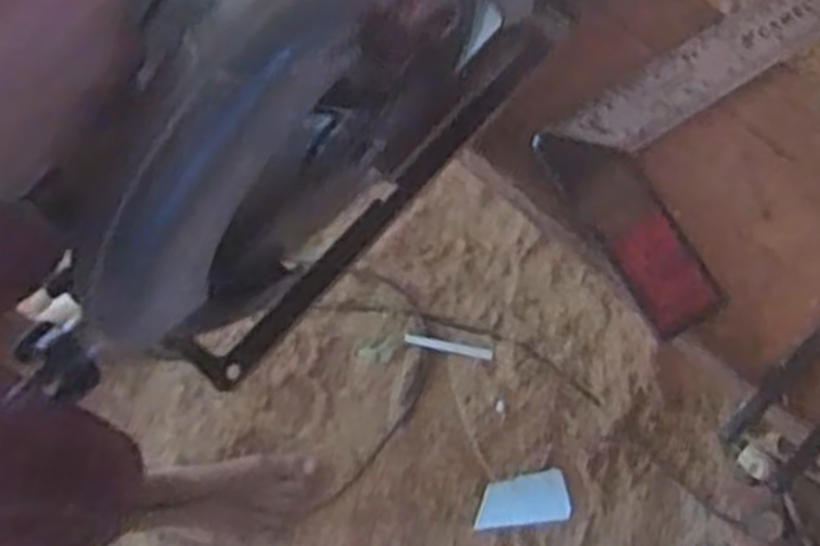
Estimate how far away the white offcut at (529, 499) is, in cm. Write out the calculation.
Opposite edges: (474, 519), (572, 508)
True size ~ 11.9 cm
Size in the image = sqrt((572 - 474)**2 + (519 - 508)**2) = 99 px
Focal length ~ 930 px
Depth = focal length * true size / size in the image = 930 * 11.9 / 99 = 111.8 cm
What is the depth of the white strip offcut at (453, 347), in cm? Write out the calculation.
Opposite edges: (403, 339), (493, 356)
True size ~ 11.5 cm
Size in the image = sqrt((493 - 403)**2 + (356 - 339)**2) = 92 px
Depth = focal length * true size / size in the image = 930 * 11.5 / 92 = 116.2 cm
